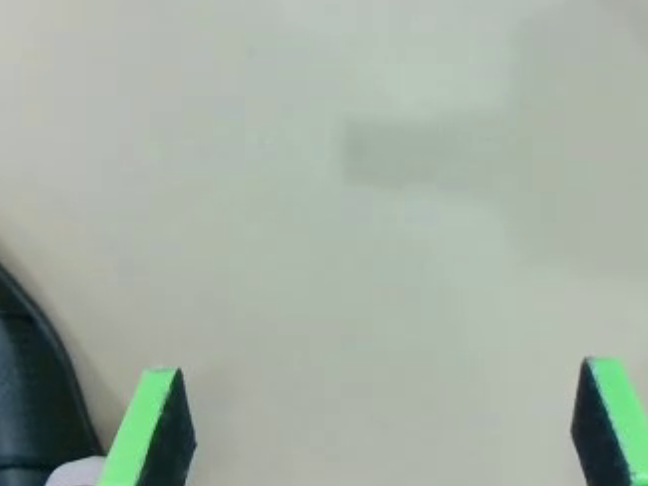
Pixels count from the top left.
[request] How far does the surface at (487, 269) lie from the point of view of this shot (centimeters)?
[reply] About 31.5 centimeters from the camera.
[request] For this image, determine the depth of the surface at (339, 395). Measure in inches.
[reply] Roughly 13.7 inches.
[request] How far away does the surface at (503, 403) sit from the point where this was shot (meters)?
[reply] I'd estimate 0.332 meters.
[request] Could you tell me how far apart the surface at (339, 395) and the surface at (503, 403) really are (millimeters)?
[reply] Somewhere around 79 millimeters.
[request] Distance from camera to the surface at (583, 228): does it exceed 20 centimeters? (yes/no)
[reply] yes
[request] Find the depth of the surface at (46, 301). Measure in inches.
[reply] That's 14.6 inches.
